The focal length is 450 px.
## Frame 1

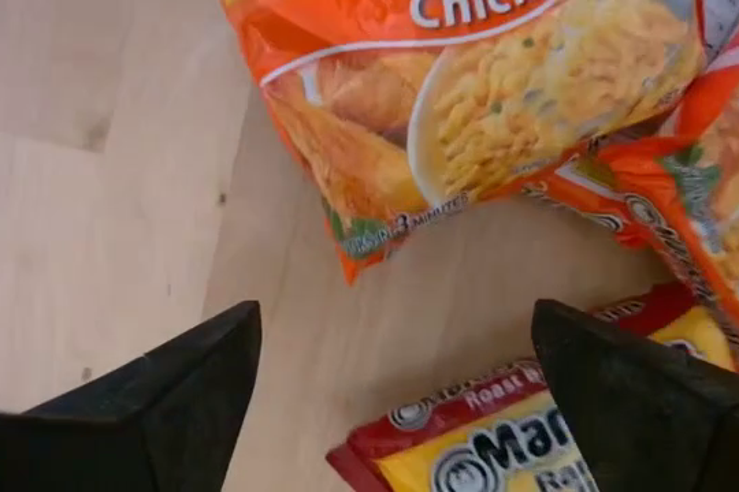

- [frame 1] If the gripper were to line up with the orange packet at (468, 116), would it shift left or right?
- Right.
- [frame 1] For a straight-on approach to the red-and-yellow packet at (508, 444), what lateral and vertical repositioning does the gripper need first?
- 1.5 in to the right, 2.1 in down.
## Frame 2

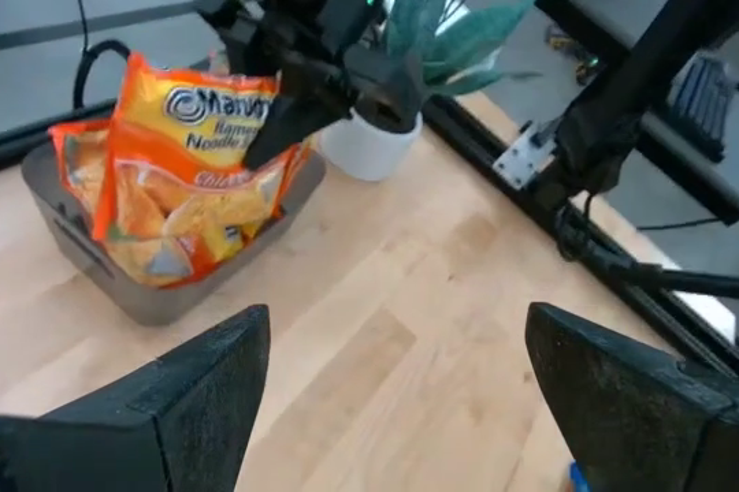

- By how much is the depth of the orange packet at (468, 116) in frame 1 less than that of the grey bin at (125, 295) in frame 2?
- 7.9 in.
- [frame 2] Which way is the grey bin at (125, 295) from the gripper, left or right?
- Left.
